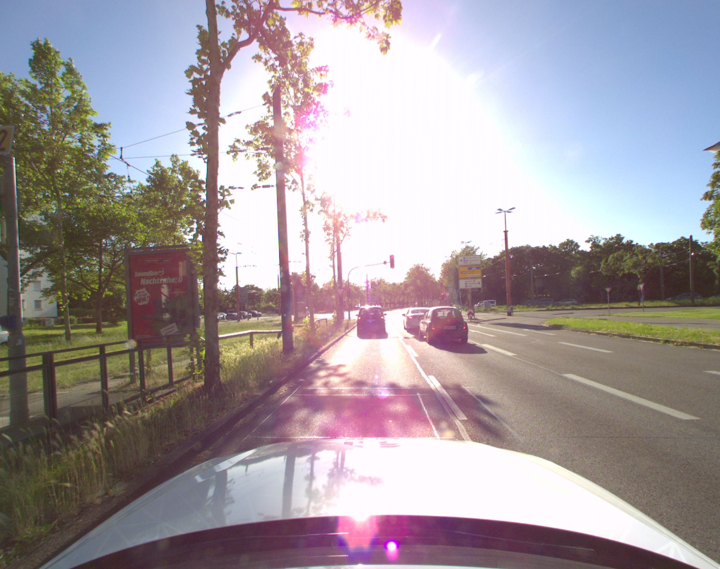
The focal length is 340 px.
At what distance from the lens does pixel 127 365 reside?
31.5ft

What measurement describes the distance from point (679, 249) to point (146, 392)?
275 feet

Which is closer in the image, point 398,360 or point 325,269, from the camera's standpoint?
point 398,360

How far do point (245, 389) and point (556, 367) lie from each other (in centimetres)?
700

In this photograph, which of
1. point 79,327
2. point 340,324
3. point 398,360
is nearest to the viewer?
point 398,360

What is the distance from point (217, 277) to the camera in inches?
229

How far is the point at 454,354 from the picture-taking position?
34.8 ft

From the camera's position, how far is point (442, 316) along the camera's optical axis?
13858mm

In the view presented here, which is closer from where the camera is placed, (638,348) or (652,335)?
(638,348)

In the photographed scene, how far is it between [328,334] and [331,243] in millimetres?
10308

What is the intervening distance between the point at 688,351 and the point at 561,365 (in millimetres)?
4784

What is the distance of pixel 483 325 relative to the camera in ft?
79.3

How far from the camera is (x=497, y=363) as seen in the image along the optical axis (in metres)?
8.71

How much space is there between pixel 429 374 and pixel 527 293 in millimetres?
77703

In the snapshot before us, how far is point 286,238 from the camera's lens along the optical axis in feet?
36.1

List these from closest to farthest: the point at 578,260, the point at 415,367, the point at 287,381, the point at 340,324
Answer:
1. the point at 287,381
2. the point at 415,367
3. the point at 340,324
4. the point at 578,260

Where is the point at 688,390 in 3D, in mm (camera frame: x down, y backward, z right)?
(1788, -5631, 5635)

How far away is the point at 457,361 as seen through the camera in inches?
364

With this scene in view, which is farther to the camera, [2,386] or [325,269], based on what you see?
[325,269]

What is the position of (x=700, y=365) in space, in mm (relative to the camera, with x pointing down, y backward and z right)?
(1841, -7631, 7872)

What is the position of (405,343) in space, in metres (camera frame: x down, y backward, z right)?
(2.40, -13.75, 1.87)

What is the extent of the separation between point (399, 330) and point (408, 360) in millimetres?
12526

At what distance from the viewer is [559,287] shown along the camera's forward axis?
245ft
